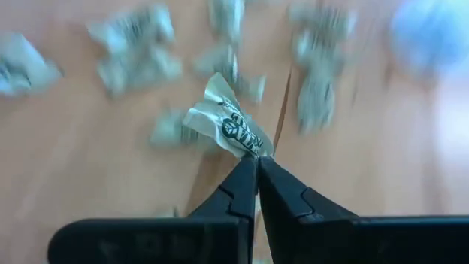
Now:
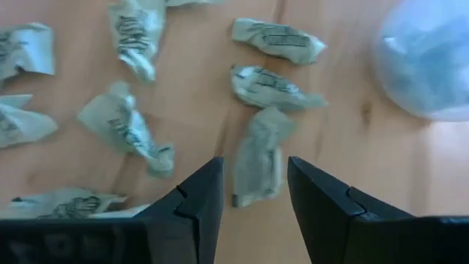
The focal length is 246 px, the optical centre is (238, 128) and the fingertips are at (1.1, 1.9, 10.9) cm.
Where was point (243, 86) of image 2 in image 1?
[302, 48]
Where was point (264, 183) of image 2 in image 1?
[322, 114]
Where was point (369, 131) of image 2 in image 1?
[389, 90]
